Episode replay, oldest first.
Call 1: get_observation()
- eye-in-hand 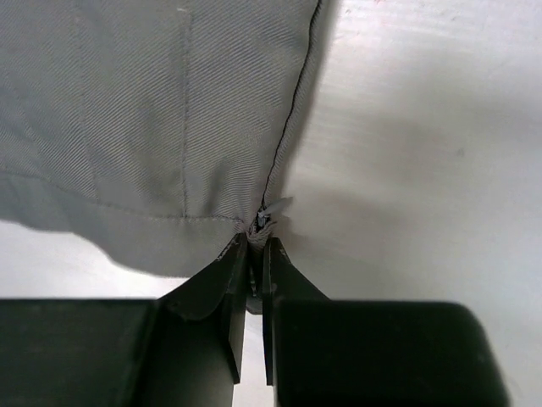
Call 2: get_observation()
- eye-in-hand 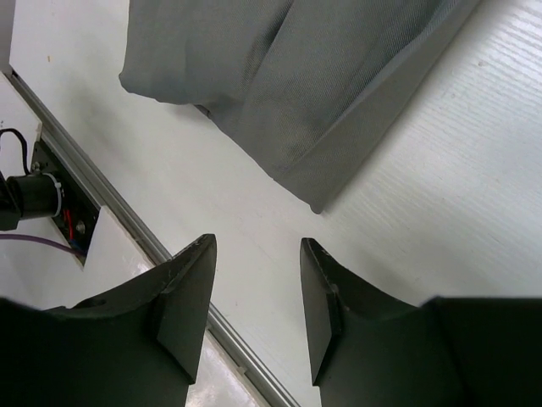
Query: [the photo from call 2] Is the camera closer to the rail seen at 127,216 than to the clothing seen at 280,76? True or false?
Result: False
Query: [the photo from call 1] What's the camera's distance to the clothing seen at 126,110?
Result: 13.9 cm
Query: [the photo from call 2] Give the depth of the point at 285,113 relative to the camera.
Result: 26.0 cm
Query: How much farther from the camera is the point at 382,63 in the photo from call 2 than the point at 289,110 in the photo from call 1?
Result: 8.7 cm
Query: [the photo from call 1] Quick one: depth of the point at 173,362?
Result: 4.5 cm
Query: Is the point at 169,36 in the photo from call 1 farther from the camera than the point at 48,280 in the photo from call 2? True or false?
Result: False
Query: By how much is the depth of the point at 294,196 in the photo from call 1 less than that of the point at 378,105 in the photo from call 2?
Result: 7.7 cm
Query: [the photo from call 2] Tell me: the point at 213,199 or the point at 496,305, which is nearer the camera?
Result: The point at 496,305
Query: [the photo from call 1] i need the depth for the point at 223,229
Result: 15.6 cm
